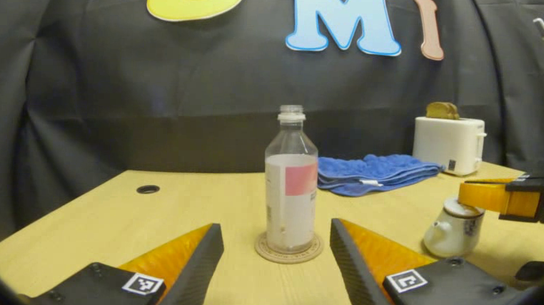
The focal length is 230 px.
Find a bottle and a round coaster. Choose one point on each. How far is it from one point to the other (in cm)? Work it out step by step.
Bottle: pixel (290, 156), depth ≈ 24.7 cm
Round coaster: pixel (280, 258), depth ≈ 25.1 cm
Gap across the image ≈ 15.9 cm
Depth gap = 25.1 - 24.7 = 0.4 cm
Straight-line distance = sqrt(gap across the image^2 + depth gap^2) = sqrt(15.9^2 + 0.4^2) = 15.9 cm
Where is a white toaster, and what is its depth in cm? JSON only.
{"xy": [449, 140], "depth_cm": 52.6}
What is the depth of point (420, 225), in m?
0.29
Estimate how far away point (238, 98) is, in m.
0.64
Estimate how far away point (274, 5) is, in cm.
62.9
